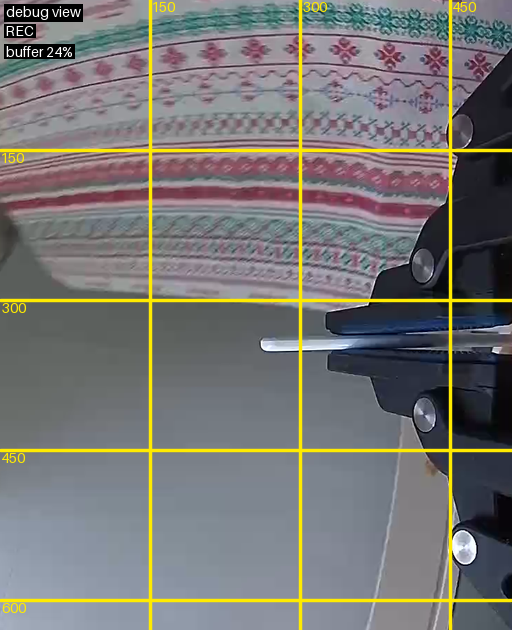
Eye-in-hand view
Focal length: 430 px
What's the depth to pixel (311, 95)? Approx. 0.266 metres.
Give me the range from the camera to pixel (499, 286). Approx. 0.070 metres.
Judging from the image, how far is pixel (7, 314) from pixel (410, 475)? Approx. 0.773 metres.
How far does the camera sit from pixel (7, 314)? Approx. 0.763 metres.
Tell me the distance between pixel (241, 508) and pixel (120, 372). Approx. 0.292 metres.
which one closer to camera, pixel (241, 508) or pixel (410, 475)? Pixel (410, 475).
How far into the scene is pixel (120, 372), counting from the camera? Approx. 0.657 metres.
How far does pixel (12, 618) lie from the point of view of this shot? Approx. 0.428 metres.
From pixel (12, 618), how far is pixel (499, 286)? Approx. 0.689 metres.
